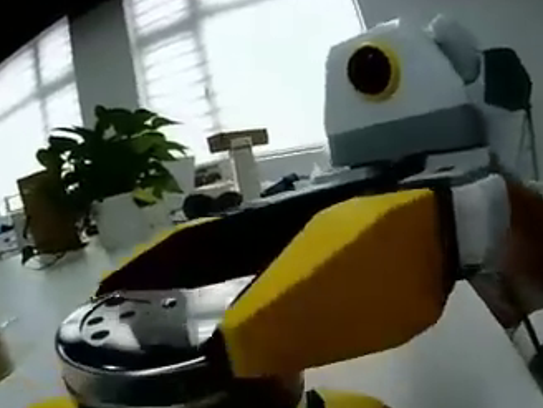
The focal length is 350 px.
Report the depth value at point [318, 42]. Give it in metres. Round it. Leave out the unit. 2.17
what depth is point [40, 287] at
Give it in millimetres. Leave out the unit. 524
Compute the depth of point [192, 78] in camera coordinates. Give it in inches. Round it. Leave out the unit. 95
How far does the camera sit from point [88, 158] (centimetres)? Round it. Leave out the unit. 76
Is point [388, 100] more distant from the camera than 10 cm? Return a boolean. True
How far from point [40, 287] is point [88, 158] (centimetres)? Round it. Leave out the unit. 36
